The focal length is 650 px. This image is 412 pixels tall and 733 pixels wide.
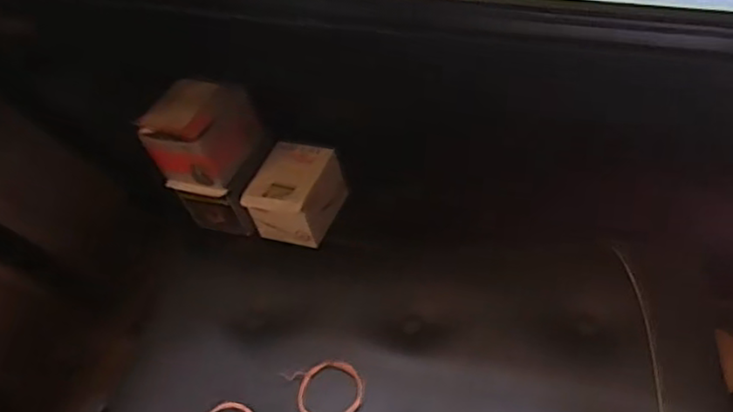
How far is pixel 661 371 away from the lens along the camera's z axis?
531mm

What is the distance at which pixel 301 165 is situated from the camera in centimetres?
130.9

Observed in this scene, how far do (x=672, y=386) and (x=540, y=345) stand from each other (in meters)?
0.121

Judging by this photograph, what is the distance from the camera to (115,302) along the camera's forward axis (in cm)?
132.9

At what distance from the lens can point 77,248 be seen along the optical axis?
4.240ft

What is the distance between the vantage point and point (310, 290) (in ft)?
2.231

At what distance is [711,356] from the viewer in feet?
1.841

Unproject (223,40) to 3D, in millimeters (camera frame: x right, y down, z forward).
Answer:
(-256, -308, 1292)

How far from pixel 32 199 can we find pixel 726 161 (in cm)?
118.8

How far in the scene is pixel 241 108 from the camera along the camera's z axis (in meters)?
1.217

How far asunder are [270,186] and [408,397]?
2.643 ft

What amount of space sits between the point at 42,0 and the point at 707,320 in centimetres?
104.4

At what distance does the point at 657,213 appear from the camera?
100.4 cm

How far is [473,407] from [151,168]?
948mm

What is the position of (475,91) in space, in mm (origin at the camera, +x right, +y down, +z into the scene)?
(164, -169, 959)

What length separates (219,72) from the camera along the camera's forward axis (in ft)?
4.328

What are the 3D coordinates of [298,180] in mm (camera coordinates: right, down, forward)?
(-122, -48, 1306)
